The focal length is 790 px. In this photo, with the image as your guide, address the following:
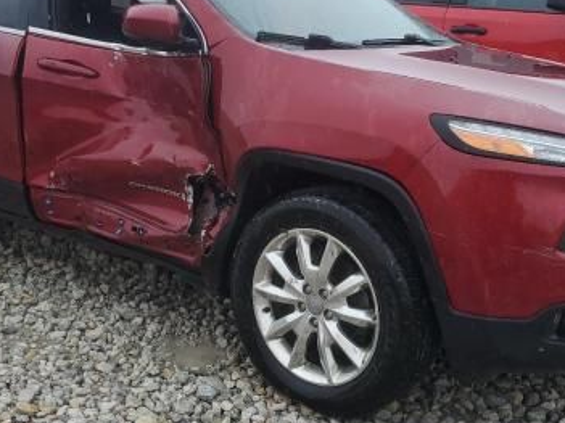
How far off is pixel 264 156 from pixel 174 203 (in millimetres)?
502

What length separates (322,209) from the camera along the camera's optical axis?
2.62 m

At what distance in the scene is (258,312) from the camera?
2870mm

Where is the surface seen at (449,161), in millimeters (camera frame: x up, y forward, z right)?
(149, 2352, 499)

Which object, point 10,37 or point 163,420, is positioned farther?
point 10,37

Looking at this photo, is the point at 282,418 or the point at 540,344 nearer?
the point at 540,344

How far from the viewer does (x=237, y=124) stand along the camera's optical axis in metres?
2.79

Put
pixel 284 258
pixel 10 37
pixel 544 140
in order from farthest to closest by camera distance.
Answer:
1. pixel 10 37
2. pixel 284 258
3. pixel 544 140

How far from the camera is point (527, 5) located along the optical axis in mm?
5008

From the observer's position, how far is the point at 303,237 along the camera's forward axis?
2.71 meters

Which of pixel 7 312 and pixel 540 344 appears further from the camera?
pixel 7 312

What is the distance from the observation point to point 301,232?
2708mm

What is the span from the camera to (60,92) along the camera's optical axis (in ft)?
10.8

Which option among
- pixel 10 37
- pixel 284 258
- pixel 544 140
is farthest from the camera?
pixel 10 37

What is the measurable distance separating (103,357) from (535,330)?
174cm

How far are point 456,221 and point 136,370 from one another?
1.48 metres

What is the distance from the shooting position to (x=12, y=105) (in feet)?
11.4

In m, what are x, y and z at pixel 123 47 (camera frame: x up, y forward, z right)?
(0.65, 3.11, -0.63)

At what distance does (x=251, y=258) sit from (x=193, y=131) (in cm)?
53

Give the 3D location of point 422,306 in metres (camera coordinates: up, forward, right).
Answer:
(-0.30, 2.52, 0.44)

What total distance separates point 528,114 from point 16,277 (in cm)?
271

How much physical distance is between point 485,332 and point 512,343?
86 mm

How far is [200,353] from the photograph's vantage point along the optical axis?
3299 mm
